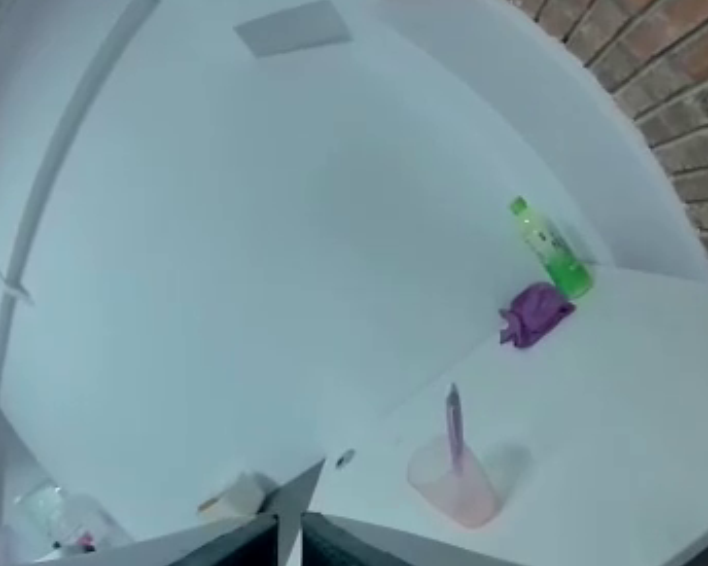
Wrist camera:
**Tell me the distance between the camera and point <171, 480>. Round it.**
83 centimeters

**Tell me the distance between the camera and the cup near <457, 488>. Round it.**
28 centimeters

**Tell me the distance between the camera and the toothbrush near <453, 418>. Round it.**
27 centimeters

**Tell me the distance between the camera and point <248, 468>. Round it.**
79 centimeters

